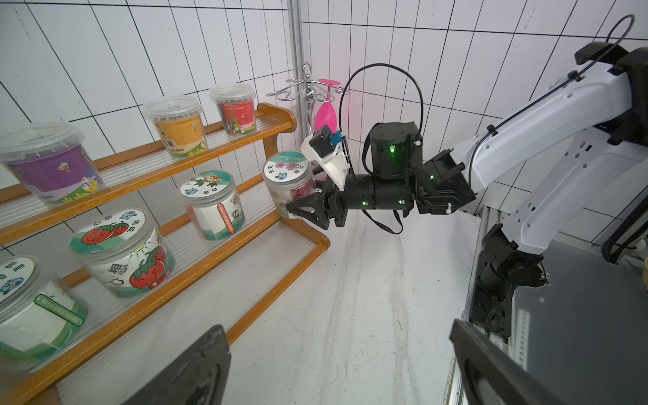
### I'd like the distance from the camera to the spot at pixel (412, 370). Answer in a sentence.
The estimated depth of the spot at pixel (412, 370) from the camera is 38.4 cm.

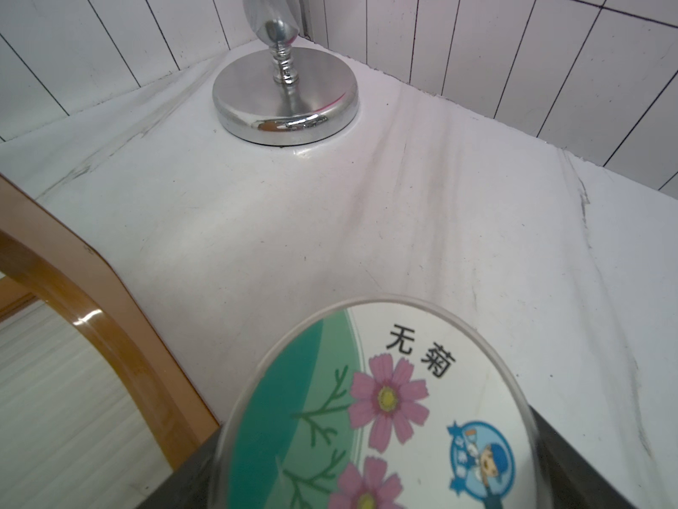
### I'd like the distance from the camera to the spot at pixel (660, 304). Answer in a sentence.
The estimated depth of the spot at pixel (660, 304) from the camera is 16.1 cm.

